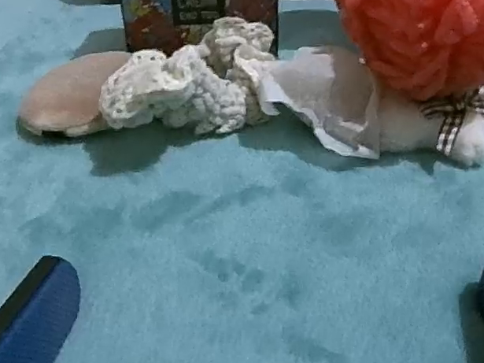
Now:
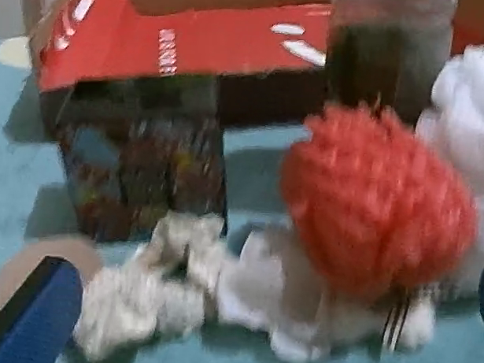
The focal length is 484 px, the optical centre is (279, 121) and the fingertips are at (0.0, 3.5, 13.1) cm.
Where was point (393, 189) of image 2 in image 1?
out of view
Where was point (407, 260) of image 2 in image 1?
[463, 24]
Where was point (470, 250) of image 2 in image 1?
out of view
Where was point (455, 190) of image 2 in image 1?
out of view
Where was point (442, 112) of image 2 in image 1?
out of view
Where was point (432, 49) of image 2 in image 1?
out of view
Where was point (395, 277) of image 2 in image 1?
[451, 61]
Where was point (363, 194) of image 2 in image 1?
out of view
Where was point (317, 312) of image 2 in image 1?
[366, 111]
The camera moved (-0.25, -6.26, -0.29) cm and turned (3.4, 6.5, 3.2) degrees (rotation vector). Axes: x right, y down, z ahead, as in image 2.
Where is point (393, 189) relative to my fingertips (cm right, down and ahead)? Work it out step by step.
In image 1: out of view, so can't triangulate
Depth ≈ 14.4 cm
Right of the camera = (x − centre x) × depth ÷ focal length = (393 − 279) × 14.4 ÷ 484 = 3.4 cm
Down from the camera = (y − centre y) × depth ÷ focal length = (189 − 121) × 14.4 ÷ 484 = 2.0 cm
Offset = (right, down, depth) − fingertips = (3.4, 2.0, 14.4) − (0.0, 3.5, 13.1) = (3.4, -1.5, 1.3) cm
Between the fingers? no
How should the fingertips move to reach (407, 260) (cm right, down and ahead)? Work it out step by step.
In image 1: (463, 24)
Lens distortion: significant, but it mostly cancels in the depth
Corrected for the turn = (463, 24) rotated by (-3.4, -6.5, -3.2) degrees = (396, 48)
Shift in y = 48 − 260 = -212 px
Pixels from centre = 48 − 121 = -73 px
Depth = (focal length × move down − pixels from centre × move ahead) ÷ shift = (484 × (-6.26) − (-73) × (-0.29)) ÷ (-212) = (-3029.84 − 21.17) ÷ (-212) = -3051.01 ÷ (-212) = 14.4 cm
Right of the camera ≈ 4.0 cm
Down from the camera ≈ 4.4 cm
Offset = (right, down, depth) − fingertips = (4.0, 4.4, 14.4) − (0.0, 3.5, 13.1) = (4.0, 0.9, 1.3) cm
Between the fingers? maybe
